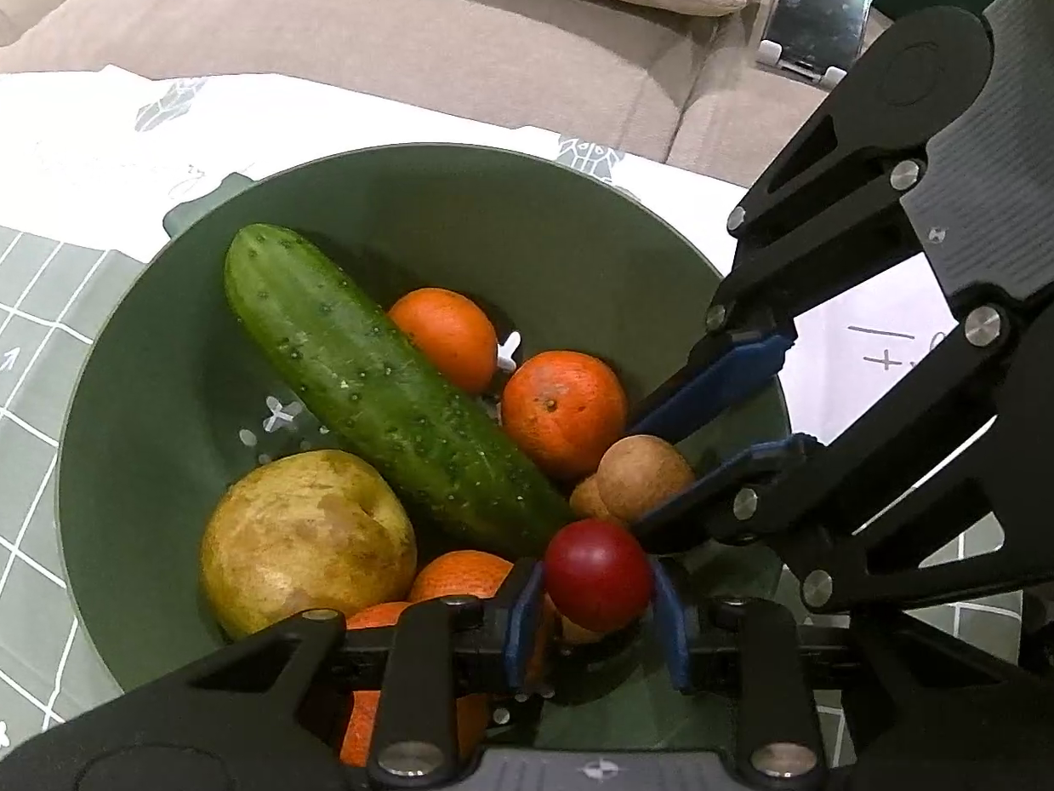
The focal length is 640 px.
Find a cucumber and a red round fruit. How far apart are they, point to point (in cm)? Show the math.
Cucumber: at (329, 341), depth ≈ 16.6 cm
Red round fruit: at (598, 575), depth ≈ 14.7 cm
Gap across the image ≈ 9.6 cm
Depth gap = 16.6 - 14.7 = 1.9 cm
Straight-line distance = sqrt(gap across the image^2 + depth gap^2) = sqrt(9.6^2 + 1.9^2) = 9.8 cm
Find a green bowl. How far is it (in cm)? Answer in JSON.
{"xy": [178, 405], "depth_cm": 17.2}
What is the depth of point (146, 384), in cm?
15.6
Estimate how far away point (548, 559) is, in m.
0.154
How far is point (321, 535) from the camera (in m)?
0.145
